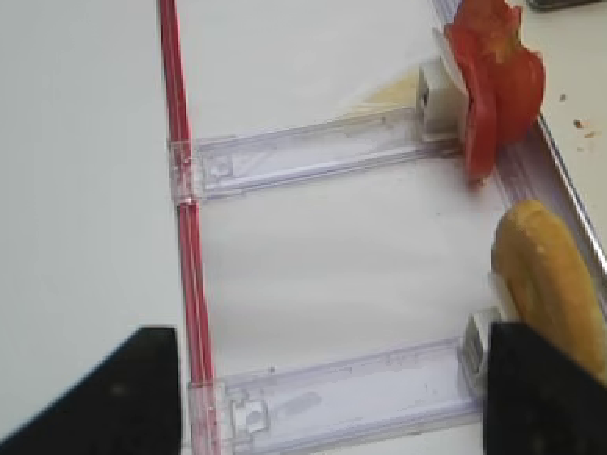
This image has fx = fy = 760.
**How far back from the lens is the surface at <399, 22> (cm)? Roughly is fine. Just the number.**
46

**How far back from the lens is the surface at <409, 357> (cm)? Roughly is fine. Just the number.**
35

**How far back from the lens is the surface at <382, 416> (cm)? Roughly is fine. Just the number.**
33

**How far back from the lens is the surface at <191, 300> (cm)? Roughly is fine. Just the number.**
37

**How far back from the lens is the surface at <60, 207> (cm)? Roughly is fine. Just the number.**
40

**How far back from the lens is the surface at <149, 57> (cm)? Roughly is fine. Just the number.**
45

